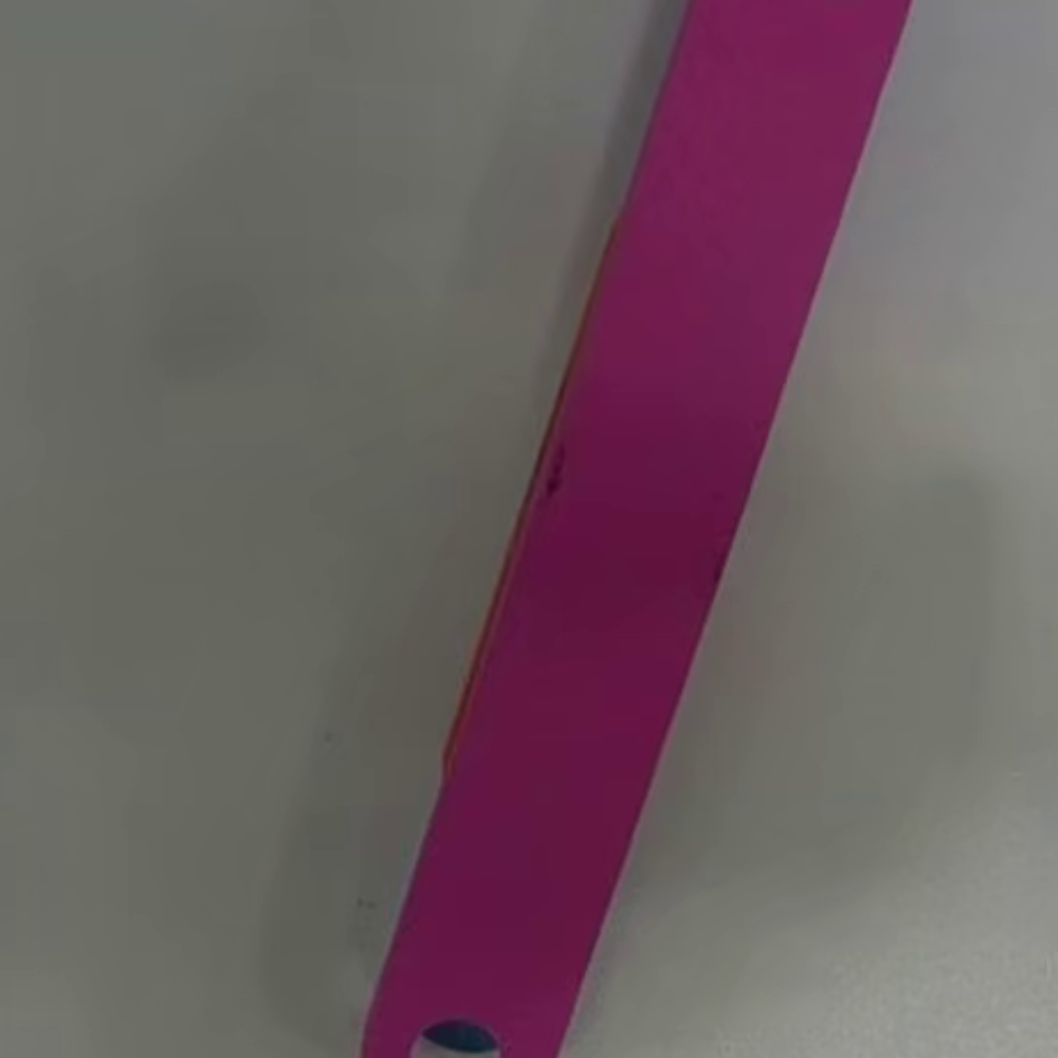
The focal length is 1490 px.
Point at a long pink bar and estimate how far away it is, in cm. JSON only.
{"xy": [779, 58], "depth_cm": 13.4}
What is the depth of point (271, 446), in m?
0.153
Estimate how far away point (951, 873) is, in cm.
16.2
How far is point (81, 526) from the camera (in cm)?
15.4
